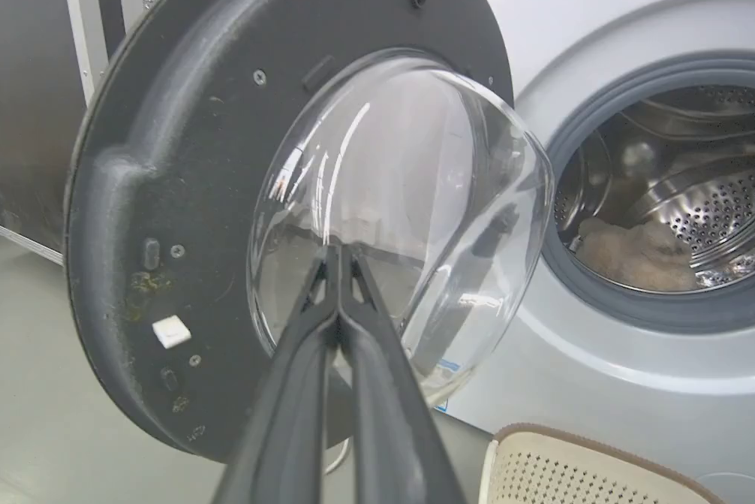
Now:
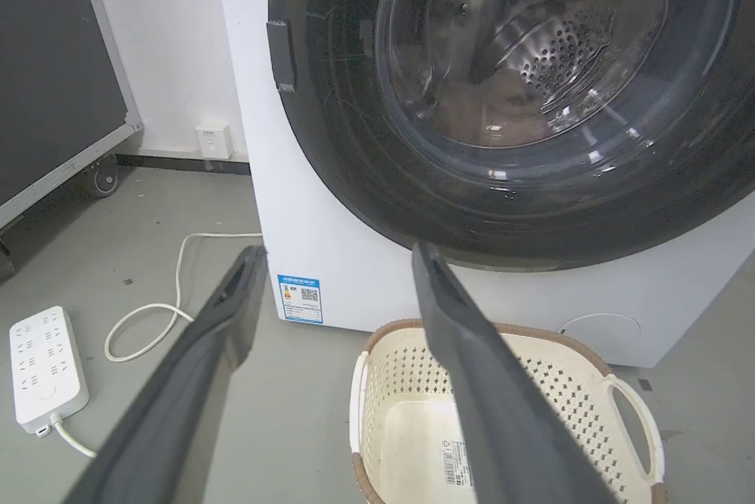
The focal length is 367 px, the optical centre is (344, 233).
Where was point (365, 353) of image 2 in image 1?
[496, 442]
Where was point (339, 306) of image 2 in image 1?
[468, 399]
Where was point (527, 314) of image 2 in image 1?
[660, 455]
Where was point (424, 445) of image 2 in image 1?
out of view
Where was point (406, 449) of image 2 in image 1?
out of view
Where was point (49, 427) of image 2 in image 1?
hidden
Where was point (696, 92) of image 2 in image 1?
out of view
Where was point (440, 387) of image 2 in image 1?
out of view
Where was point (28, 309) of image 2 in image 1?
hidden
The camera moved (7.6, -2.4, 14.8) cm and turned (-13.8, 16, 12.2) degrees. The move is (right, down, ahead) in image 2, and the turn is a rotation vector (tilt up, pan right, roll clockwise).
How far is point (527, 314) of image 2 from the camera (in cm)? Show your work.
Same point in image 1: (660, 455)
Lens distortion: too large to triangulate
Depth ~ 52.9 cm
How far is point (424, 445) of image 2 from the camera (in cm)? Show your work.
Same point in image 1: out of view, so can't triangulate
Depth ~ 50.3 cm
